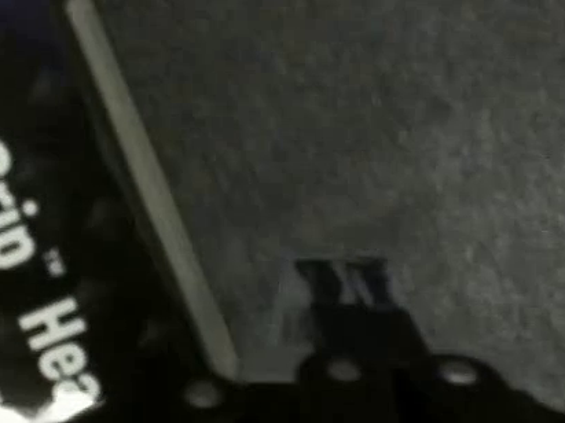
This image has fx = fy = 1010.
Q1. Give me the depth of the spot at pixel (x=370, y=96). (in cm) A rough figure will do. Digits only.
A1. 20

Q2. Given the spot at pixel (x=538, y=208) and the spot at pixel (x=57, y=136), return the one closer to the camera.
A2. spot at pixel (x=57, y=136)

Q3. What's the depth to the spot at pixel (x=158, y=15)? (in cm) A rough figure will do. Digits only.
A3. 19

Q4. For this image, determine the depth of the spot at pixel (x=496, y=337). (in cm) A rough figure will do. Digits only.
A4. 22

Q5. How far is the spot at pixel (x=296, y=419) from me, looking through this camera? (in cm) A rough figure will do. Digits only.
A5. 12

